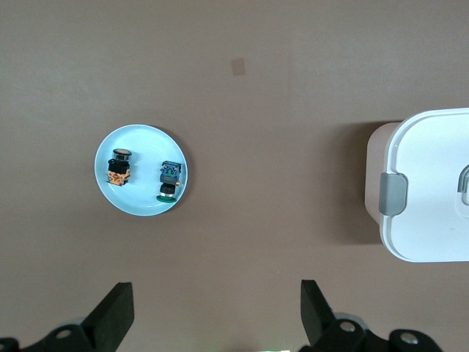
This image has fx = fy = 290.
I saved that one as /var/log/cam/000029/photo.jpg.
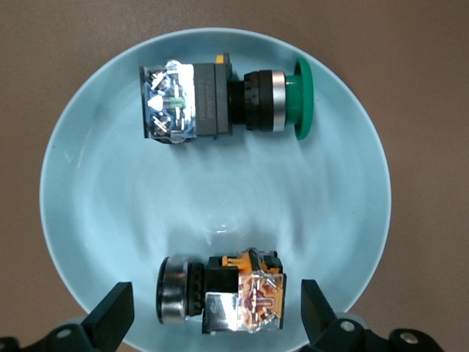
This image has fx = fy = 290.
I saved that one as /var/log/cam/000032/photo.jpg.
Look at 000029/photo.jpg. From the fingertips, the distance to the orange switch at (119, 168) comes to 0.45 meters.
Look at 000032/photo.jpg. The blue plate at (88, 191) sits 0.16 meters from the camera.
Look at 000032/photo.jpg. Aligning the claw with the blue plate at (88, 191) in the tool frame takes 0.08 meters left and 0.06 meters up.
